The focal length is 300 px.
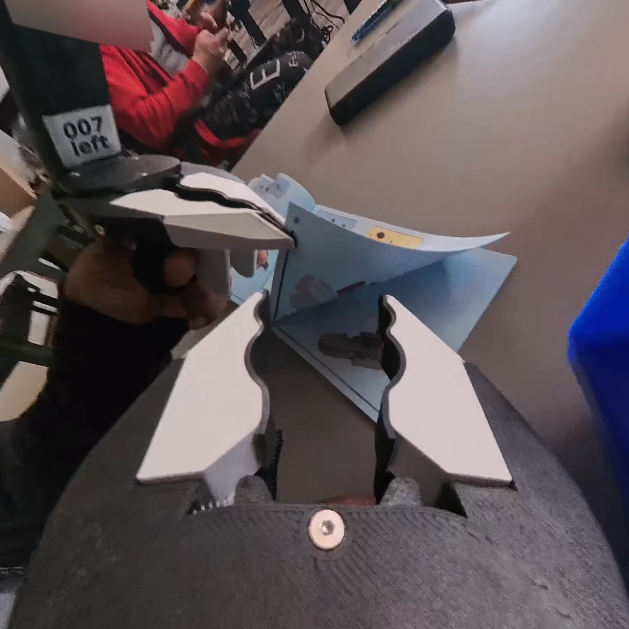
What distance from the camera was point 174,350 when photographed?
370 millimetres

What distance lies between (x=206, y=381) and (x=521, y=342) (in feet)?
0.499

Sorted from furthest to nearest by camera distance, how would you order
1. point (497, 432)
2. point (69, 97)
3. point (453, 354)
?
point (69, 97) > point (453, 354) > point (497, 432)

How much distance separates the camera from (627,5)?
0.185m

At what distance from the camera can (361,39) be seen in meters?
0.385

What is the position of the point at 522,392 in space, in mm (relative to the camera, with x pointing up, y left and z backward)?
(-39, -103, -140)

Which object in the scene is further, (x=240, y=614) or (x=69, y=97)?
(x=69, y=97)

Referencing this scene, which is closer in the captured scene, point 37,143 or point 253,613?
point 253,613

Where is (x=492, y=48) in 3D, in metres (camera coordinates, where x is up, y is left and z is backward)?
(0.214, -0.145, -0.241)

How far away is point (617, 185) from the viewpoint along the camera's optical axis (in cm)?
15.0

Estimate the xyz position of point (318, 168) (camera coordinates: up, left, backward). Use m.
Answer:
(0.158, -0.006, -0.330)

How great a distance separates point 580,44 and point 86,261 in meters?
0.363

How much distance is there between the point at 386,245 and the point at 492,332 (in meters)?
0.077

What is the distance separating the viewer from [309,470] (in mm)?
195

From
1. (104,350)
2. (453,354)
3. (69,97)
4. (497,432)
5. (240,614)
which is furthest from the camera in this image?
(104,350)

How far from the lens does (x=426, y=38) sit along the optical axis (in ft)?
0.904

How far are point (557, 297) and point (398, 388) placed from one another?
124mm

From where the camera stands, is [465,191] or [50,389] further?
[50,389]

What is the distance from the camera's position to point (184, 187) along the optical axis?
186mm

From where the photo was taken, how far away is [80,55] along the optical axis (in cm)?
17.2

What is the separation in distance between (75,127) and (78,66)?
0.031 m

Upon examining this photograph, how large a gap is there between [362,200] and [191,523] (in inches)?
10.40

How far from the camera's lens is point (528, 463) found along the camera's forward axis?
6.2cm
